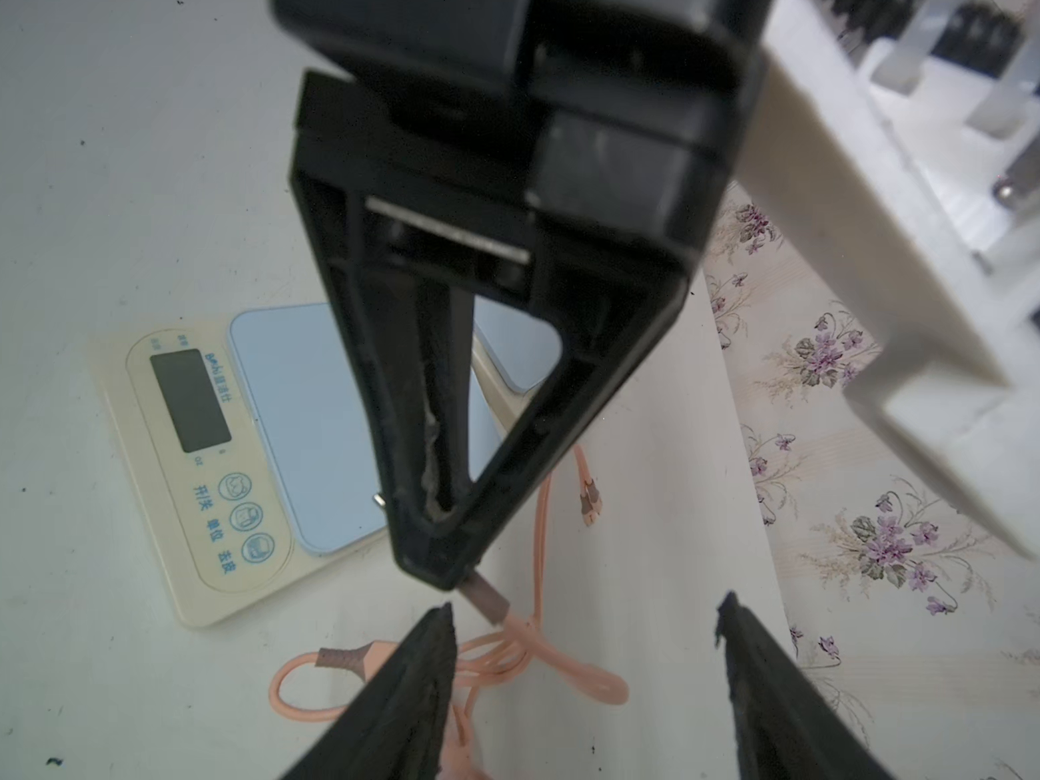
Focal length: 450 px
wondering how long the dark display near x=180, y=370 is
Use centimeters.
About 4.6 cm
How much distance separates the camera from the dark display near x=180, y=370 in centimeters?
About 21.4 cm
